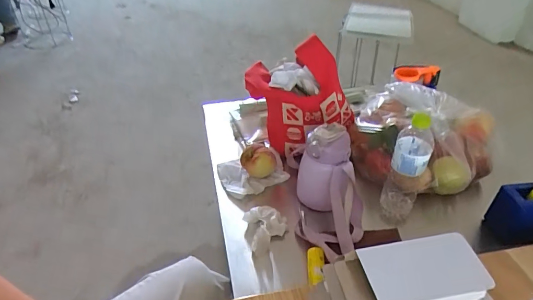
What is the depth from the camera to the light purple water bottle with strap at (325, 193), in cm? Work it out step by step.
Edges: (326, 124), (331, 262)
True size across the line of sight: about 26.7 cm
Apparent size = sqrt((331 - 326)^2 + (262 - 124)^2) = 138 px
Focal length: about 360 px
Distance from the camera = focal length * true size / apparent size = 360 * 26.7 / 138 = 69.7 cm
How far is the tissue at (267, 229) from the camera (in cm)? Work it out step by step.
Edges: (258, 206), (258, 256)
True size across the line of sight: about 9.9 cm
Apparent size = 256 - 206 = 50 px
Distance from the camera = focal length * true size / apparent size = 360 * 9.9 / 50 = 71.3 cm
